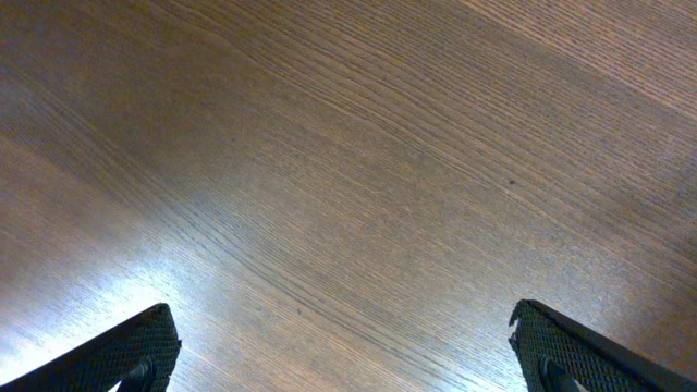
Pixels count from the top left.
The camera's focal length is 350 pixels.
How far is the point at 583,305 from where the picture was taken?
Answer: About 10.5in.
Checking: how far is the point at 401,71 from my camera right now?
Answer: About 10.5in.
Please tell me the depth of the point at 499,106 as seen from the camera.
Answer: About 10.1in.
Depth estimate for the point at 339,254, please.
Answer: About 11.7in.
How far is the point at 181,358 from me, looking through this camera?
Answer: About 13.7in.
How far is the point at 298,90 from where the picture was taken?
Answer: About 11.1in.
